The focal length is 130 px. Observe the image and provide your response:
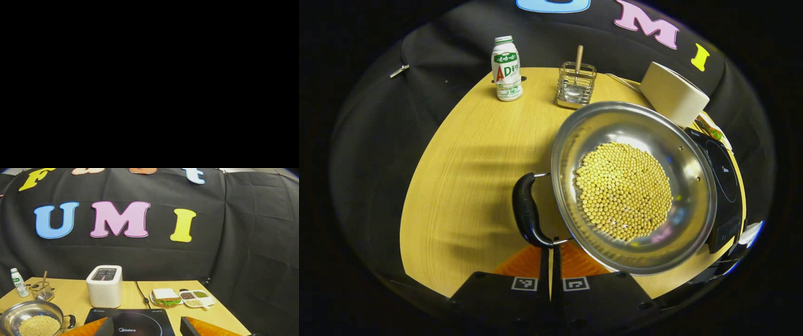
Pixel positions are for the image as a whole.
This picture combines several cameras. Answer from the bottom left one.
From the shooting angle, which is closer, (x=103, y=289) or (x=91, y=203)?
(x=103, y=289)

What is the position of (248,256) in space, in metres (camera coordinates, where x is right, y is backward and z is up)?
(0.633, -0.629, 0.014)

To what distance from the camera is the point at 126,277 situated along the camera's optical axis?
822 millimetres

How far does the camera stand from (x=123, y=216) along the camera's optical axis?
2.339ft

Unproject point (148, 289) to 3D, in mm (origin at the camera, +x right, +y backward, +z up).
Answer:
(-4, -637, -217)

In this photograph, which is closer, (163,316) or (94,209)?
(163,316)

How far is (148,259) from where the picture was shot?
2.675 ft

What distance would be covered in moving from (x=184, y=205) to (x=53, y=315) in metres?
0.939

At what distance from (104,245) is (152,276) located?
0.392 metres

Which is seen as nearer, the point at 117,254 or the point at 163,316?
the point at 163,316

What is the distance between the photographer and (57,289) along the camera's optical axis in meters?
0.551

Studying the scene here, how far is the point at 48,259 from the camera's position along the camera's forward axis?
2.243ft

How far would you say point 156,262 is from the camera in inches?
32.71

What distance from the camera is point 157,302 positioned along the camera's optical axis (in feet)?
1.567

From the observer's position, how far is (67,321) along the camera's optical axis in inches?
13.05

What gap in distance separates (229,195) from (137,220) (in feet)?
2.505

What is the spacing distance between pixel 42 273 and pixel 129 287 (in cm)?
70.7

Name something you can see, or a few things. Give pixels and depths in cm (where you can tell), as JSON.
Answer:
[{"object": "sandwich plate", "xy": [165, 296], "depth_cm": 49.5}, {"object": "pot", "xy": [33, 318]}, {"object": "divided dish", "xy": [196, 298], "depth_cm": 53.3}]
